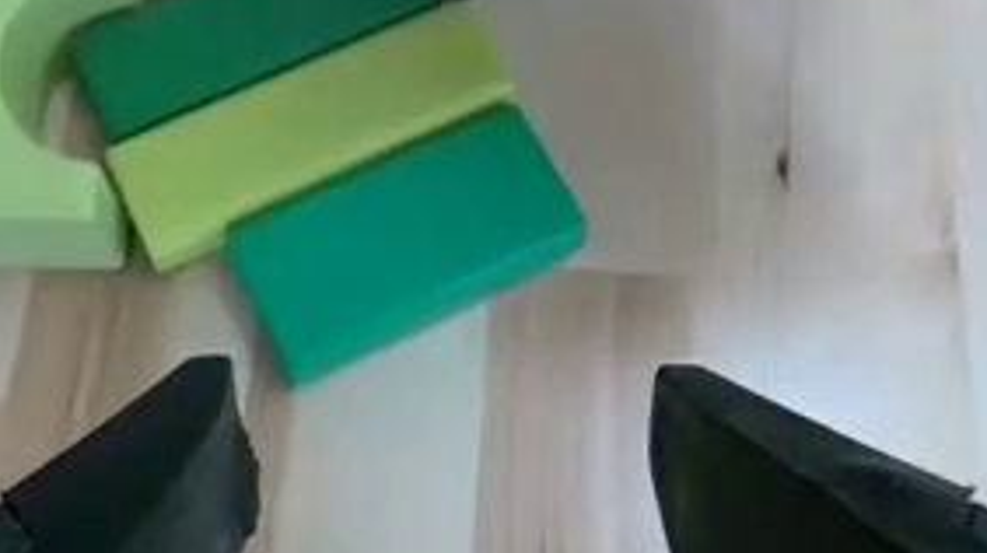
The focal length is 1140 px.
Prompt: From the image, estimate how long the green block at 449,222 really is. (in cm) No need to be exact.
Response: about 6 cm

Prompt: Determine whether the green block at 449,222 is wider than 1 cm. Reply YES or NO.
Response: YES

